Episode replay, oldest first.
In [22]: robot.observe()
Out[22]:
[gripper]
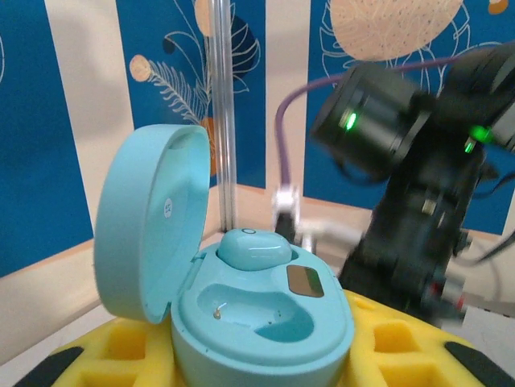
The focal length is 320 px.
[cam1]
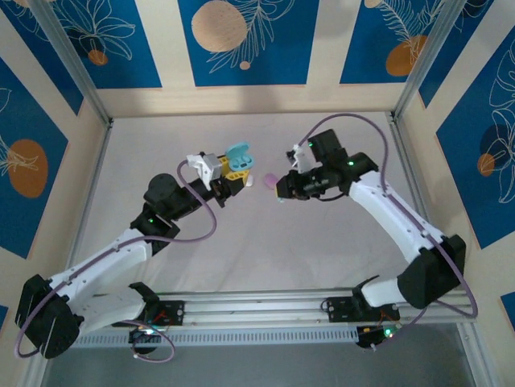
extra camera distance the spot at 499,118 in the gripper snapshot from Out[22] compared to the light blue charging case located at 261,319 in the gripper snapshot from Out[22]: 12.1 centimetres
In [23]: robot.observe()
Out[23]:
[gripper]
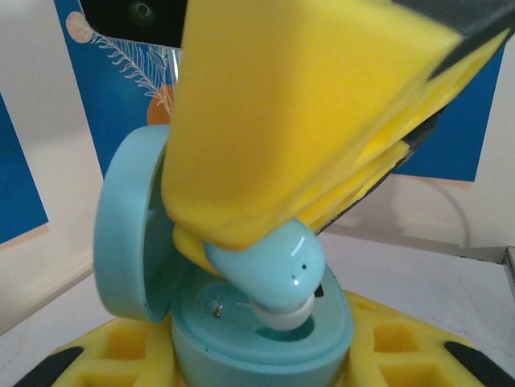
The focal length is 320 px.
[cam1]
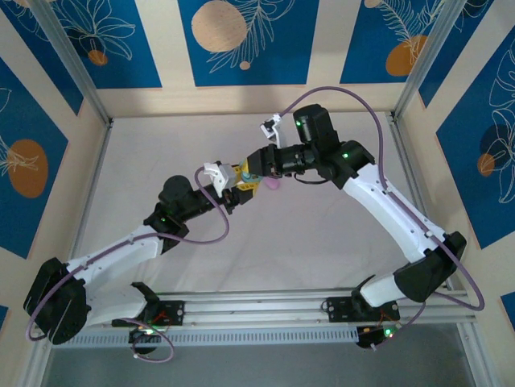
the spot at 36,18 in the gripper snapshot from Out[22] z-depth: 46.9 centimetres
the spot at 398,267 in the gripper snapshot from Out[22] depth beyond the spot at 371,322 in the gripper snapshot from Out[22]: 10.9 centimetres
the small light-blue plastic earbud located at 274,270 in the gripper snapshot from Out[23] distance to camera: 4.7 centimetres
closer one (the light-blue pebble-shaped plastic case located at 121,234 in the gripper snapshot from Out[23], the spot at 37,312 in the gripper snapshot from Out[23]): The light-blue pebble-shaped plastic case located at 121,234 in the gripper snapshot from Out[23]
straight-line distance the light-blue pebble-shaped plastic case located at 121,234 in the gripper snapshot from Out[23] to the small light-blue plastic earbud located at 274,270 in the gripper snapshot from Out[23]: 2.3 centimetres
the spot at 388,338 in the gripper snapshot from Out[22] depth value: 6.8 centimetres
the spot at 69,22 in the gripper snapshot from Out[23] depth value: 54.0 centimetres
